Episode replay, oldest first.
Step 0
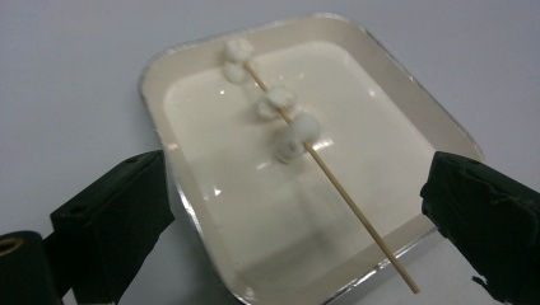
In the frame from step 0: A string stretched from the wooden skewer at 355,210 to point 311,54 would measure 114 millimeters.
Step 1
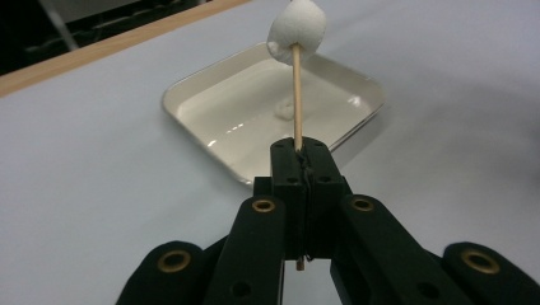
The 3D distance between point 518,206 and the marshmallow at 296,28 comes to 181 millimeters.
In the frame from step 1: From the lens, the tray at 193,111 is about 249 millimeters away.
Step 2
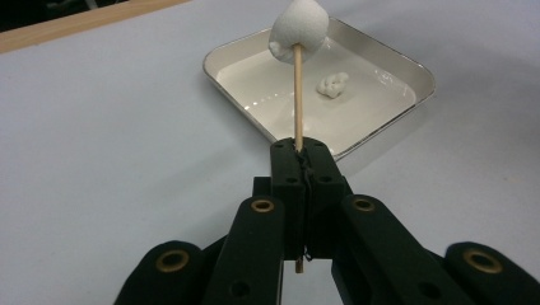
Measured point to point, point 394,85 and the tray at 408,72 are 15 millimeters apart.
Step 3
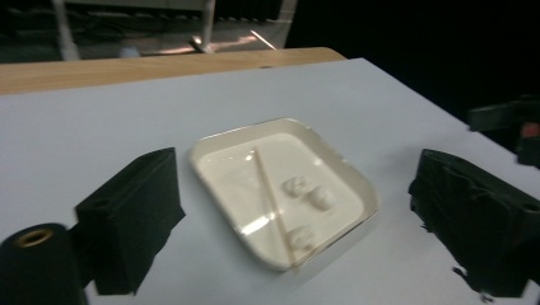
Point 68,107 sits 278 millimeters from the camera.
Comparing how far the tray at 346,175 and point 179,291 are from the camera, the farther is the tray at 346,175.
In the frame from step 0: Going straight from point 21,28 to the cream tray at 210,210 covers 175 millimeters.
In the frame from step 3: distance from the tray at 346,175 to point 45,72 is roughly 384 millimeters
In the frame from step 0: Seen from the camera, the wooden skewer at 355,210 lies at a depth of 136 millimeters.
